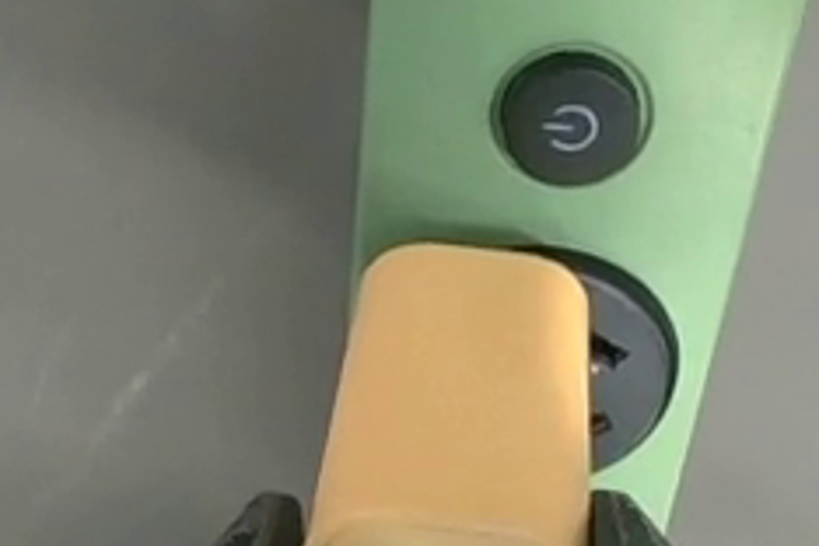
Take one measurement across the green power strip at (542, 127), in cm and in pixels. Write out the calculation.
Actual span ≈ 4.6 cm
Endpoints: (364, 108), (764, 152)
Apparent span = √((764 - 364)² + (152 - 108)²) = 402 px
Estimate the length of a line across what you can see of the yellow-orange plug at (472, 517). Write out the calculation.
Actual span ≈ 2.6 cm
Endpoints: (316, 500), (584, 530)
Apparent span = √((584 - 316)² + (530 - 500)²) = 270 px
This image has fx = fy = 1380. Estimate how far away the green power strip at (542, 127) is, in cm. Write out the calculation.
Depth = focal length · actual span / apparent span = 1380 · 4.6 / 402 = 15.8 cm
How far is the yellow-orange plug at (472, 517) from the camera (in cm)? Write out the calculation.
Depth = focal length · actual span / apparent span = 1380 · 2.6 / 270 = 13.3 cm
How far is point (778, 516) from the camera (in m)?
0.239
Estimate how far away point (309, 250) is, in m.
0.197
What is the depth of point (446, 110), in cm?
15.6
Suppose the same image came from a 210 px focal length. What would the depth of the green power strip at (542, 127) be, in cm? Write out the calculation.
Depth = focal length · actual span / apparent span = 210 · 4.6 / 402 = 2.4 cm
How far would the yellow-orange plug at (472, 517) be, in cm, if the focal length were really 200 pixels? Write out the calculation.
Depth = focal length · actual span / apparent span = 200 · 2.6 / 270 = 1.9 cm
